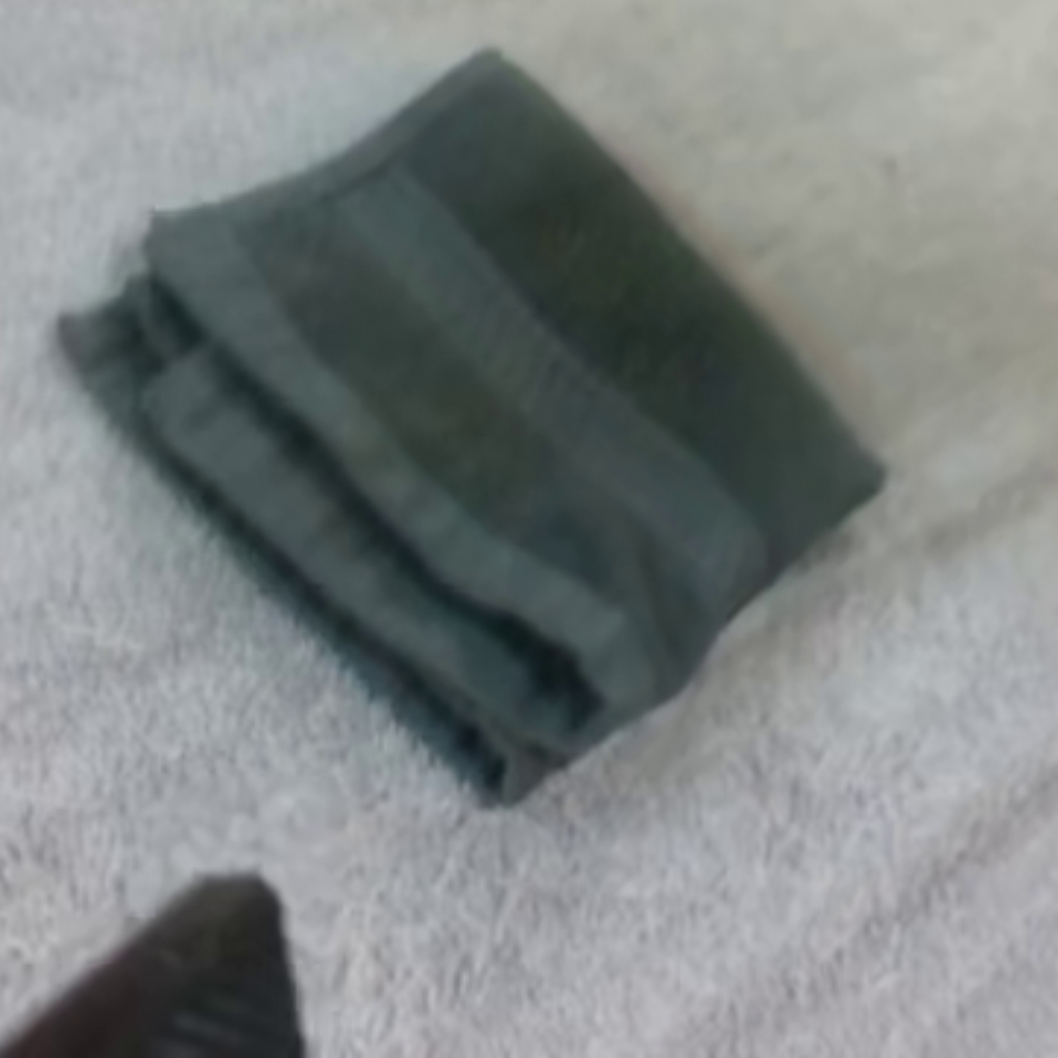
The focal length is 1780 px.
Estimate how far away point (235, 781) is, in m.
0.383
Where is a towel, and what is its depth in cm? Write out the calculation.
Pixel: (473, 405)
Opposite edges: (267, 188), (708, 650)
Apparent span = sqrt((708 - 267)**2 + (650 - 188)**2) = 639 px
Real span ~ 15.6 cm
Depth = focal length * real span / apparent span = 1780 * 15.6 / 639 = 43.5 cm
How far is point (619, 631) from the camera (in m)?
0.419
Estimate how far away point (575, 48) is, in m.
0.533
